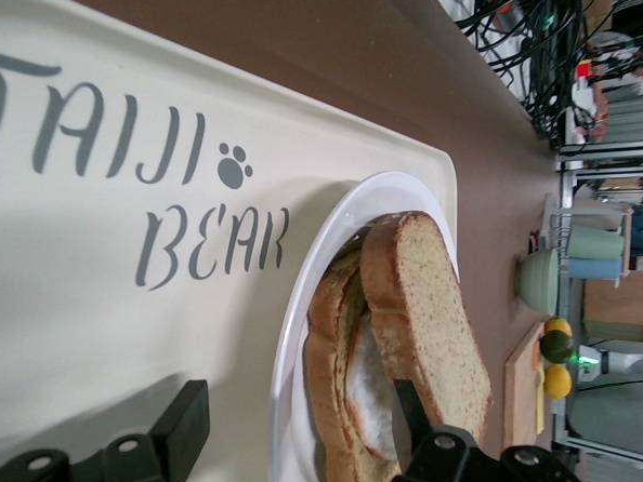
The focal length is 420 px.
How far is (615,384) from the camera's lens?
7.193 ft

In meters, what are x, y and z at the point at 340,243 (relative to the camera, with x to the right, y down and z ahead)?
(0.009, 0.001, 0.210)

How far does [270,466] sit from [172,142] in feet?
0.419

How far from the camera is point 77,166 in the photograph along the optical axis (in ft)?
0.419

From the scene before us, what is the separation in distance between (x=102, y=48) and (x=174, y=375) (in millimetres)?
116

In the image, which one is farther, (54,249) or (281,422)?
(281,422)

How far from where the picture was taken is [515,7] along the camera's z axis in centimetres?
59.0

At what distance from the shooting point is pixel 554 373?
1.003m

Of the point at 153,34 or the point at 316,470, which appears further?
the point at 316,470

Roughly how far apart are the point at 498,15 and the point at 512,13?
4.8cm

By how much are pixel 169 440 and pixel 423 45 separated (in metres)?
0.350

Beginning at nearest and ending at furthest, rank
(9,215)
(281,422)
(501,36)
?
(9,215), (281,422), (501,36)

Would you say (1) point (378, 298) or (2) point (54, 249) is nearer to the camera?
(2) point (54, 249)

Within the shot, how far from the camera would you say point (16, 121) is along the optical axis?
114mm

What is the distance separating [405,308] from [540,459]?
9.6 cm

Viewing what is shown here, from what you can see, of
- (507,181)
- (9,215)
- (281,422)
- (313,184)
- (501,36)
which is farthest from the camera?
(507,181)

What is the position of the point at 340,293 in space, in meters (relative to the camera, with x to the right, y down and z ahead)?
(0.009, 0.026, 0.210)

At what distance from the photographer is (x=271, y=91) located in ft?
0.622

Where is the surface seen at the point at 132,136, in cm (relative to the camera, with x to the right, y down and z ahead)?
(-6.4, -3.5, 14.2)

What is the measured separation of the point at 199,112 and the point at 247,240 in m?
0.057

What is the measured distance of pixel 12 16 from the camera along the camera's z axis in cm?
11.3

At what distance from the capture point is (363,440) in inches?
8.55

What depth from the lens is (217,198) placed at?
17.3 cm
